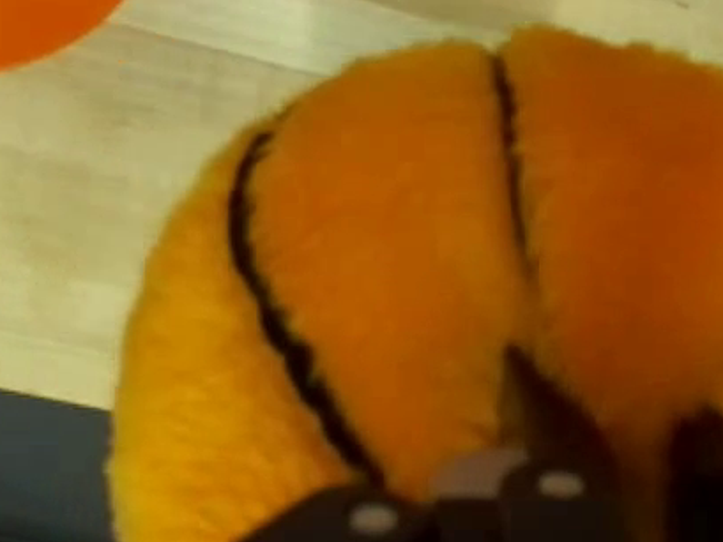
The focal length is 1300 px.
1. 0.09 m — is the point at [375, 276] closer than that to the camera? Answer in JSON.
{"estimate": false}
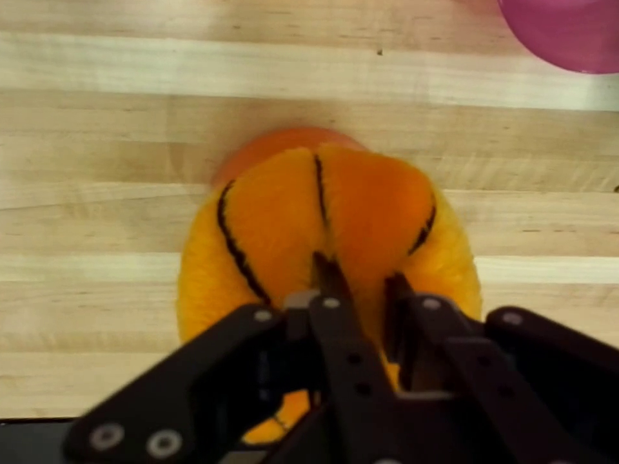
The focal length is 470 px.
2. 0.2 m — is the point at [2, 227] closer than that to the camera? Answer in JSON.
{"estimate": false}
